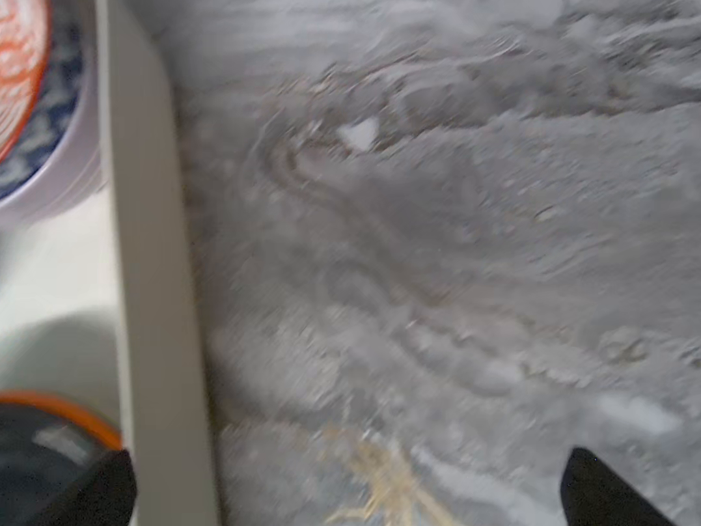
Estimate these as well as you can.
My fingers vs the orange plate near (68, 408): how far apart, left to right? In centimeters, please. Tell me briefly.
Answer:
Best guess: 11.6 cm to the left.
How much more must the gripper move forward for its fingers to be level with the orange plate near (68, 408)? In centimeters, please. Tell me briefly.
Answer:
Approximately 7.2 cm.
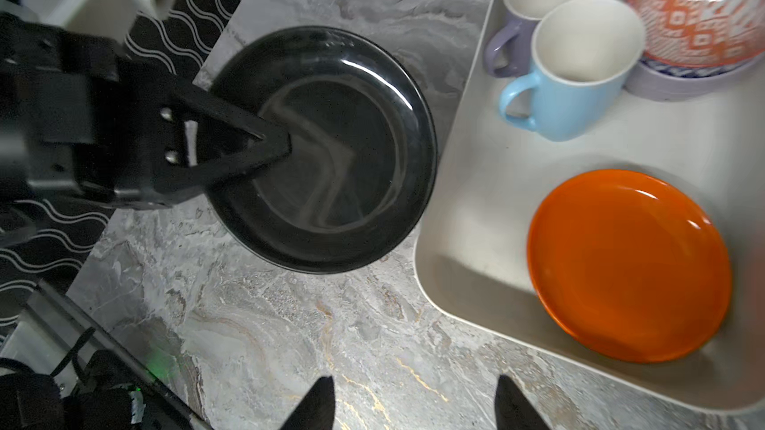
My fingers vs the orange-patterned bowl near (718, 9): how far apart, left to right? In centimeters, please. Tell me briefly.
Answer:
Best guess: 27.6 cm to the right.
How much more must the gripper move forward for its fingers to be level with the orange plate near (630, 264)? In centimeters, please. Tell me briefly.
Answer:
Approximately 15.6 cm.
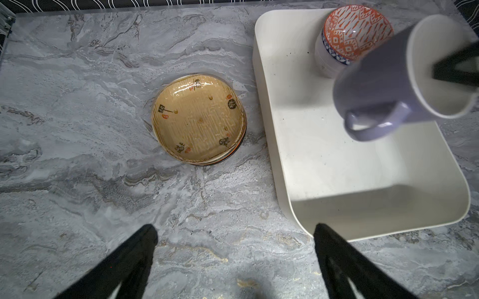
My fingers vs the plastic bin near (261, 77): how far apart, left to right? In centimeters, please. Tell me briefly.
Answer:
Best guess: 4.8 cm to the right.
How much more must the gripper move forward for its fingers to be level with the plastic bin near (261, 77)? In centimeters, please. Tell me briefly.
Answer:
Approximately 23.6 cm.
